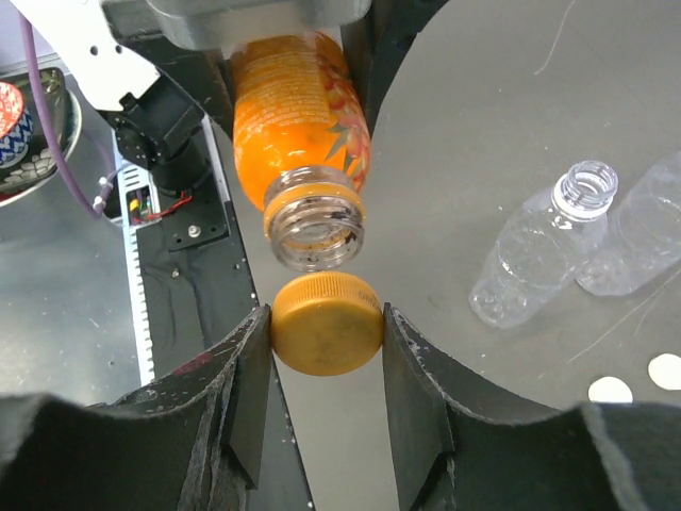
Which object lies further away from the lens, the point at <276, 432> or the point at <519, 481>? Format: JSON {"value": "point at <276, 432>"}
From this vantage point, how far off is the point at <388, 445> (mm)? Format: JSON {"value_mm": 371}
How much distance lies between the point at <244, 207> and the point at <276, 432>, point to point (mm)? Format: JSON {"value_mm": 252}
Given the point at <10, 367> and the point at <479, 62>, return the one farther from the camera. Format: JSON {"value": "point at <479, 62>"}
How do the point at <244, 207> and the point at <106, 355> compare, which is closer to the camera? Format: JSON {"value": "point at <106, 355>"}
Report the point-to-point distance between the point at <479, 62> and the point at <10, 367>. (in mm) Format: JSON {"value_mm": 666}
